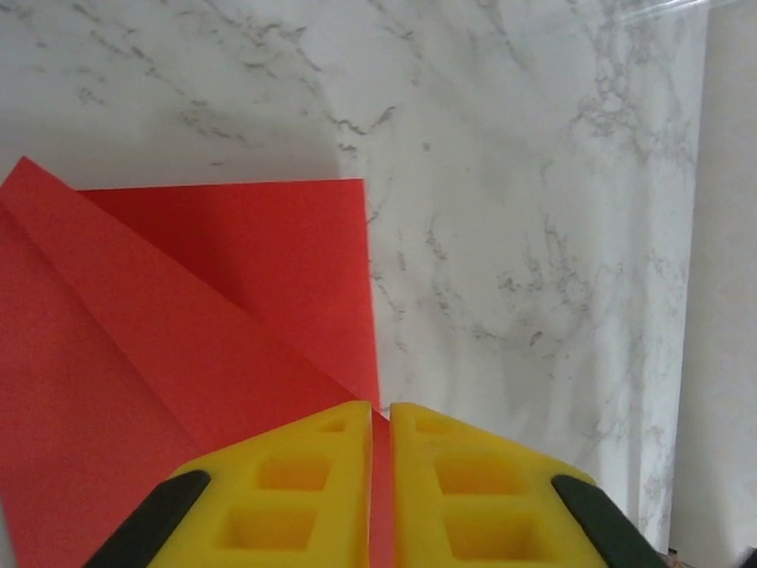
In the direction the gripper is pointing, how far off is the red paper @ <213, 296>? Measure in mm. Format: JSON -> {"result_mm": 18}
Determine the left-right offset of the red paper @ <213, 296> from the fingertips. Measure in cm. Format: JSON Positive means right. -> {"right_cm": -3.7}
